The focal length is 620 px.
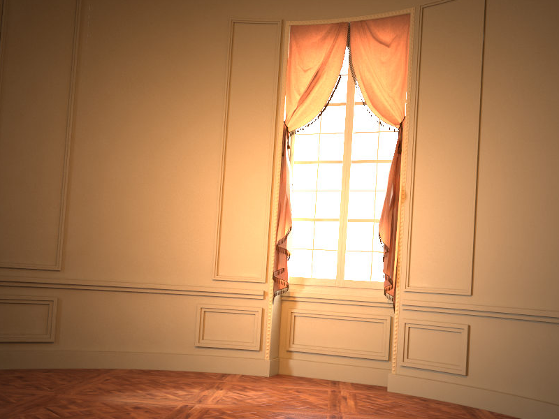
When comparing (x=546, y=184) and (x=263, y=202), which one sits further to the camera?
(x=263, y=202)

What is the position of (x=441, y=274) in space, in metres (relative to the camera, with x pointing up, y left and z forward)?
(-0.60, -1.50, 5.65)

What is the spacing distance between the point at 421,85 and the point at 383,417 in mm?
3194

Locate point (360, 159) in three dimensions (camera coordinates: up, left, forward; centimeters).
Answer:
(52, -85, 653)

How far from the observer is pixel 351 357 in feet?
20.6

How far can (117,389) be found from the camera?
17.1ft

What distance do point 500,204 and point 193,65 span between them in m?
3.53

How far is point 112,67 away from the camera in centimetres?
663

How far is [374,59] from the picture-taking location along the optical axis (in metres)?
6.42

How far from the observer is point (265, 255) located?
6.49m

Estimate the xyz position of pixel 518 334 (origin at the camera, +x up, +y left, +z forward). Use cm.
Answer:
(-103, -197, 499)

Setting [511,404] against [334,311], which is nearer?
[511,404]

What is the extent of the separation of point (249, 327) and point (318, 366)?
83cm

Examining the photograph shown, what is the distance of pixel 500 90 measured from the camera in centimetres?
546

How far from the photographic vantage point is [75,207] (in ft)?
20.9

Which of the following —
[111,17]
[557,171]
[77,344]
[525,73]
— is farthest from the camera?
[111,17]

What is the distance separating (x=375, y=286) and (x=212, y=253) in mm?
1745

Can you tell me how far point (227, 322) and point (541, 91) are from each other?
3.73m

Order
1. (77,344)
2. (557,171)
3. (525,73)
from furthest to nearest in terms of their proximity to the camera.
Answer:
1. (77,344)
2. (525,73)
3. (557,171)

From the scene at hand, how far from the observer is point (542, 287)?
15.9ft

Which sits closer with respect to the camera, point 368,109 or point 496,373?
point 496,373

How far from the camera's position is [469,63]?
574cm

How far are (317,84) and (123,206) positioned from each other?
2.39 m
